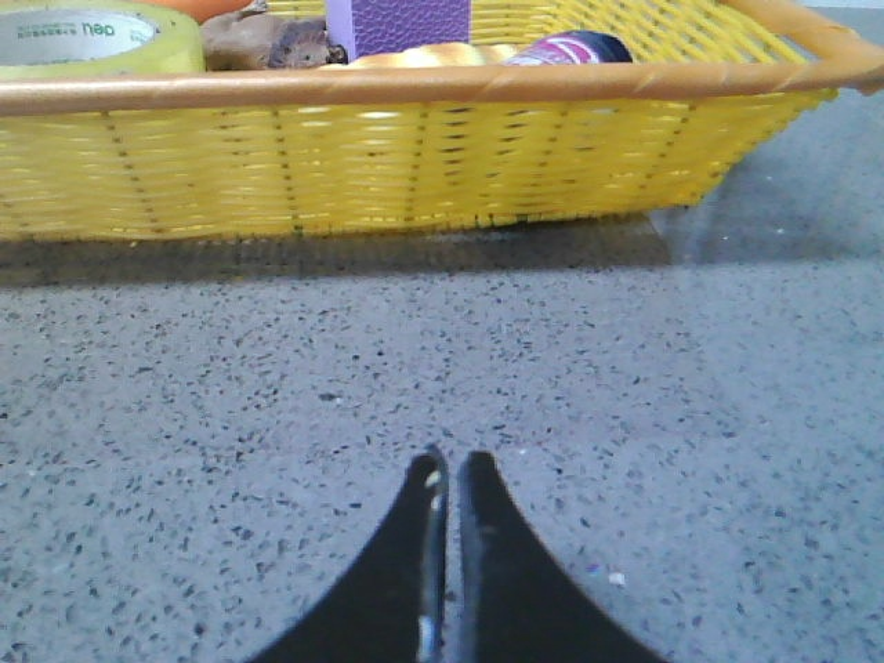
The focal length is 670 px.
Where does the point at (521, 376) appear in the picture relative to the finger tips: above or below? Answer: above
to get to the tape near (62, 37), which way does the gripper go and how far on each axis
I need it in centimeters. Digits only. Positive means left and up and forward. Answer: [+16.3, +8.0, +22.1]
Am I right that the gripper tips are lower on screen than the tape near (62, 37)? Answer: yes
